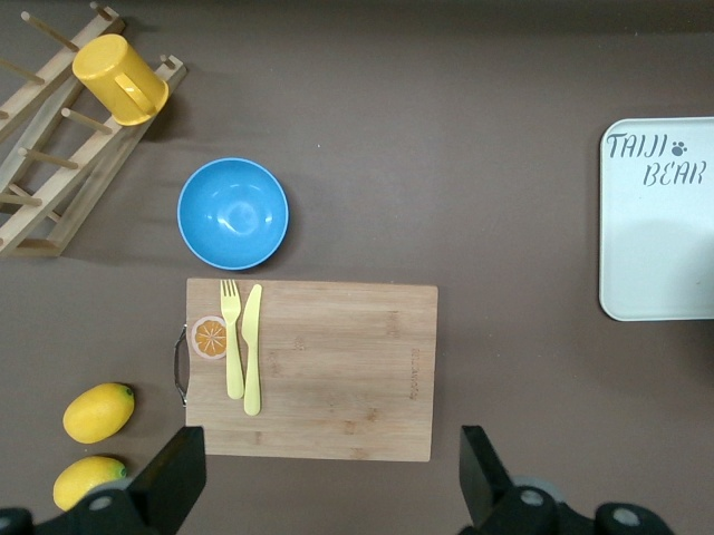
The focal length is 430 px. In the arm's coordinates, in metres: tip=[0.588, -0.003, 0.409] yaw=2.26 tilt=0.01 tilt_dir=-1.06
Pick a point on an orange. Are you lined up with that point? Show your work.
Orange: at (209, 329)
Spot straight below the gripper: (357, 293)
Offset right in the picture: about -0.196 m
Offset up in the picture: about -0.044 m
Picture right, in the arm's axes = (cos(yaw), sin(yaw)) = (cos(2.26), sin(2.26)) = (-0.636, 0.772)
Picture up, in the arm's axes = (-sin(yaw), cos(yaw)) = (-0.772, -0.636)
Move = offset right * picture right + offset up * picture up = -0.196 * (-0.636, 0.772) + (-0.044) * (-0.772, -0.636) = (0.159, -0.123) m
Target = tip + move = (0.588, -0.003) + (0.159, -0.123) = (0.747, -0.126) m
Length of the move = sqrt(0.159^2 + (-0.123)^2) = 0.201 m
Lined up (within 0.02 m)? 0.201 >= 0.02, so no
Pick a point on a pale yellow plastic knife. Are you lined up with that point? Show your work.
Pale yellow plastic knife: at (251, 311)
Spot straight below the gripper: (357, 293)
Offset right in the picture: about -0.139 m
Offset up in the picture: about -0.021 m
Picture right, in the arm's axes = (cos(yaw), sin(yaw)) = (cos(2.26), sin(2.26)) = (-0.636, 0.772)
Picture up, in the arm's axes = (-sin(yaw), cos(yaw)) = (-0.772, -0.636)
Move = offset right * picture right + offset up * picture up = -0.139 * (-0.636, 0.772) + (-0.021) * (-0.772, -0.636) = (0.105, -0.094) m
Target = tip + move = (0.588, -0.003) + (0.105, -0.094) = (0.693, -0.097) m
Length of the move = sqrt(0.105^2 + (-0.094)^2) = 0.141 m
Lined up (within 0.02 m)? 0.141 >= 0.02, so no
